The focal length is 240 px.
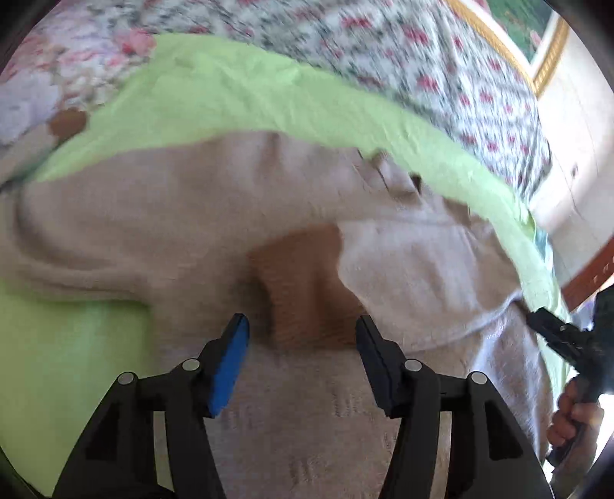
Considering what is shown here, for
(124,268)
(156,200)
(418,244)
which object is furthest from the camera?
(418,244)

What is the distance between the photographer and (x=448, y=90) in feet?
1.025

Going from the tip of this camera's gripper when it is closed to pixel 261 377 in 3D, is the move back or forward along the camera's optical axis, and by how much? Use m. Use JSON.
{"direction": "back", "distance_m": 0.020}

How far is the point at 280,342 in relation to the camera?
0.118m

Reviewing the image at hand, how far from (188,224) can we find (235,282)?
0.173 feet

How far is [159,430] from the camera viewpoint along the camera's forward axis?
7.8 centimetres

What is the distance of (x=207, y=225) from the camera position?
14.5 centimetres

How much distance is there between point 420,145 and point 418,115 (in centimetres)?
7.1

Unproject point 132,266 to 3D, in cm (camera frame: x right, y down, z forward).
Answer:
(-9.4, 0.4, 10.6)

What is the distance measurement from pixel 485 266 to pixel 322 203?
261 mm

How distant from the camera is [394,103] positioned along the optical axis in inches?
14.11

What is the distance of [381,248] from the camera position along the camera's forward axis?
18.9 cm

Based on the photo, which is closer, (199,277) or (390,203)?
(199,277)

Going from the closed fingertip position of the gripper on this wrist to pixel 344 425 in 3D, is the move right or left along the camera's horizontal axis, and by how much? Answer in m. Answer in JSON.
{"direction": "right", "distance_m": 0.024}

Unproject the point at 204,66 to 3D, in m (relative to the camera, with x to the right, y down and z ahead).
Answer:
(-0.144, -0.282, 0.240)

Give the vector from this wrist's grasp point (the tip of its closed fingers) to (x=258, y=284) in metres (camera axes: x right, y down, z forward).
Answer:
(-0.026, -0.020, 0.004)

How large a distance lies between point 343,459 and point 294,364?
0.066m

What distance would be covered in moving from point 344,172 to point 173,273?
194 mm

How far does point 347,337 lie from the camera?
0.406ft

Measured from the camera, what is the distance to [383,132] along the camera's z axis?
0.349m

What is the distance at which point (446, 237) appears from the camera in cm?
25.8

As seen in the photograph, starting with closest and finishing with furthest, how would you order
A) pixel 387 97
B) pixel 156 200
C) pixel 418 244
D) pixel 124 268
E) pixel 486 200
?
pixel 124 268, pixel 156 200, pixel 418 244, pixel 387 97, pixel 486 200

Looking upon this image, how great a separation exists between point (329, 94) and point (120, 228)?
363 mm

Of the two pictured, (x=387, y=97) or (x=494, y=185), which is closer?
(x=387, y=97)

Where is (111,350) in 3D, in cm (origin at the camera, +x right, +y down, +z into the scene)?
(-10.6, 5.1, 9.2)

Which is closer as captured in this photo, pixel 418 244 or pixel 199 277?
pixel 199 277

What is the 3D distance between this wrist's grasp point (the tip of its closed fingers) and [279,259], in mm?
37
